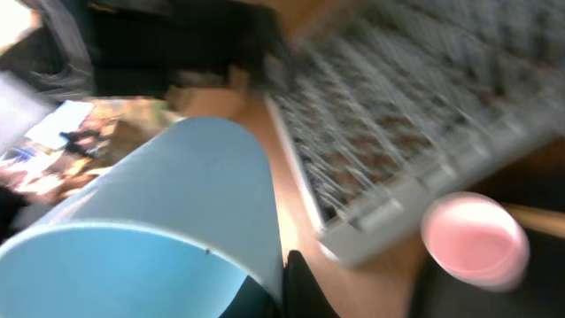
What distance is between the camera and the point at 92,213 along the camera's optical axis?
64 mm

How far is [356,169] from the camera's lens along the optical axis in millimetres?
481

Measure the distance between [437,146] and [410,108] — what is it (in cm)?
9.1

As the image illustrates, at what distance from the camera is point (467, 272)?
256 mm

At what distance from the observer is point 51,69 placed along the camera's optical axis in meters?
0.15

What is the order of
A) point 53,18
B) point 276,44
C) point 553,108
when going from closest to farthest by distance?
1. point 53,18
2. point 276,44
3. point 553,108

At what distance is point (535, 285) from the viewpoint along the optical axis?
0.29m

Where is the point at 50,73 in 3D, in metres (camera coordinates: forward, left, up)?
(0.156, 0.128, 0.047)

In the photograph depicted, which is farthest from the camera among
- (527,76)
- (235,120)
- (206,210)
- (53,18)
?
(235,120)

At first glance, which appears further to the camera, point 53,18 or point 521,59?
point 521,59

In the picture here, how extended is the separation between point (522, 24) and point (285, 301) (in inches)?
20.83

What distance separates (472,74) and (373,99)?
15.7 centimetres

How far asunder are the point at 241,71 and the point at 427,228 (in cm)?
23.8

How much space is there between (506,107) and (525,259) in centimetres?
19.1

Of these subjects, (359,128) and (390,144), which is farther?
(359,128)

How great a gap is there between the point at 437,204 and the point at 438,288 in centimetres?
9.9

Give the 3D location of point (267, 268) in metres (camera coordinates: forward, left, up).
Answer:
(0.074, 0.004, -0.028)

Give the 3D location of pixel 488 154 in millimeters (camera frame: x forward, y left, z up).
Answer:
(327, -235, 5)

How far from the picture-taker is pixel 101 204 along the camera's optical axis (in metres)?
0.07

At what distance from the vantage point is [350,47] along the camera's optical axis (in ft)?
2.13

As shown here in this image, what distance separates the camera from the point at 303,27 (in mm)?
818

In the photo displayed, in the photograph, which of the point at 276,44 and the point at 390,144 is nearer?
the point at 276,44

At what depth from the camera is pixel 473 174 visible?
0.34m
